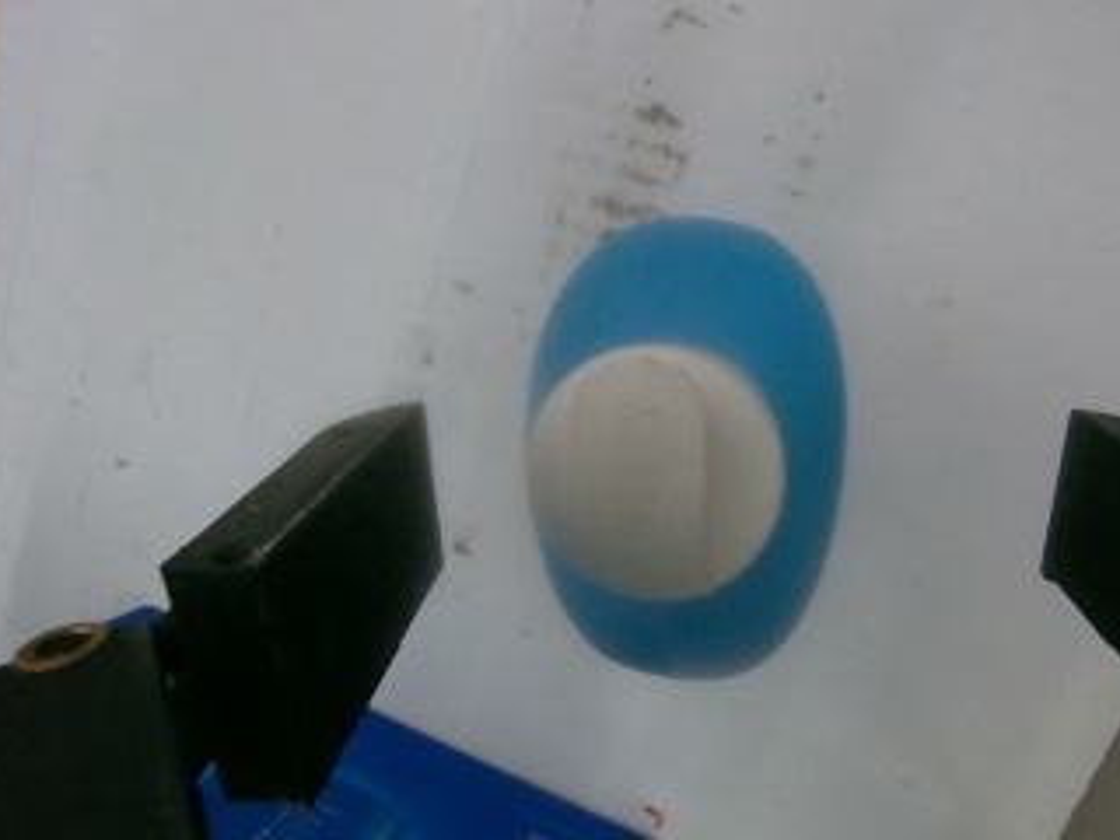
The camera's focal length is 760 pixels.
Side to side, the width of the white cap at (656, 446) is about 3 cm.
